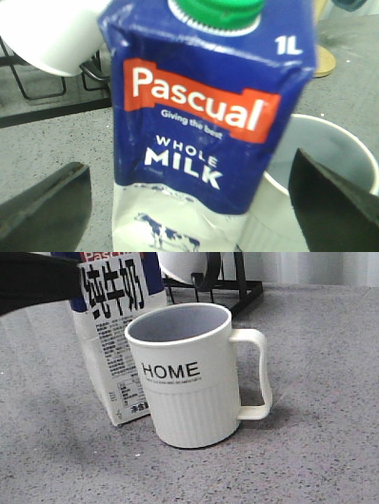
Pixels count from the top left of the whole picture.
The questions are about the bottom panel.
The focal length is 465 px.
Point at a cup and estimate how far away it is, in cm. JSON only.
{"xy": [189, 376], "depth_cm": 33.6}
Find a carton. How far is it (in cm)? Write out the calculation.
Position in the image: (111, 319)
Opposite edges: (73, 317), (164, 293)
Size in pixels = sqrt((164 - 73)^2 + (317 - 293)^2) = 94 px
True size ≈ 7.5 cm
Distance = focal length * true size / size in pixels = 465 * 7.5 / 94 = 37.1 cm
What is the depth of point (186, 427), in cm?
36.3
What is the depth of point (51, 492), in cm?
35.6
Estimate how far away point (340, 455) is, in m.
0.348
